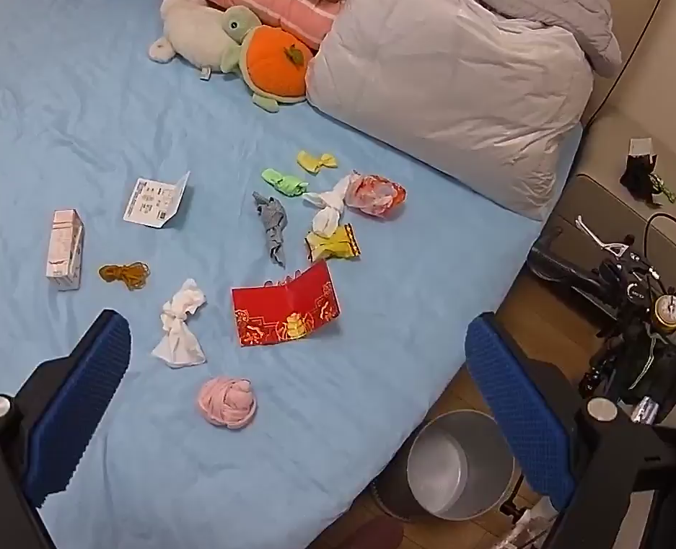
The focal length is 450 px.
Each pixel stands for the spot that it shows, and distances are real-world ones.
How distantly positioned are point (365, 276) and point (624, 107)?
40.31 inches

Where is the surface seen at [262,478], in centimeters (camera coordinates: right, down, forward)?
(-9.1, 26.9, 52.9)

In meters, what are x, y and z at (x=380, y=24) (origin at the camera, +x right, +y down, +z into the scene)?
(0.082, -0.427, 0.678)

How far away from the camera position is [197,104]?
0.816 metres

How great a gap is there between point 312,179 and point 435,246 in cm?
24.4

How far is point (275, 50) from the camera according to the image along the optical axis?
2.583 ft

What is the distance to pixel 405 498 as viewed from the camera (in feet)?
2.868

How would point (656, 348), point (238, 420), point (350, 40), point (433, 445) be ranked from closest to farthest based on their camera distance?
point (238, 420), point (656, 348), point (350, 40), point (433, 445)

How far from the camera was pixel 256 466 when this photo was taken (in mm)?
535

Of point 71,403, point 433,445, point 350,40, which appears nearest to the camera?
point 71,403

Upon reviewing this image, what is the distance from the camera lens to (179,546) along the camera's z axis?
462 millimetres

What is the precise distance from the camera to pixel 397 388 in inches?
24.33

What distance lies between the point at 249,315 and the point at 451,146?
1.452ft

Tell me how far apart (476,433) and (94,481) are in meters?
0.800

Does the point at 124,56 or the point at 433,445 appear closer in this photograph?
the point at 124,56

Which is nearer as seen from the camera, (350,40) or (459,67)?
(459,67)

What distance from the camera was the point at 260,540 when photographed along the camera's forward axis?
1.595 feet

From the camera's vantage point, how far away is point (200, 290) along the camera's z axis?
24.20 inches

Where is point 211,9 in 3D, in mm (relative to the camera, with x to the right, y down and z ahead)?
(-280, -592, 840)

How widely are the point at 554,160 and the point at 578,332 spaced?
0.767 metres

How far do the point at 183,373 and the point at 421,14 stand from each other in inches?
26.22

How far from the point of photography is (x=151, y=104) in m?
0.798

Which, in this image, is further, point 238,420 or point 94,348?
point 238,420
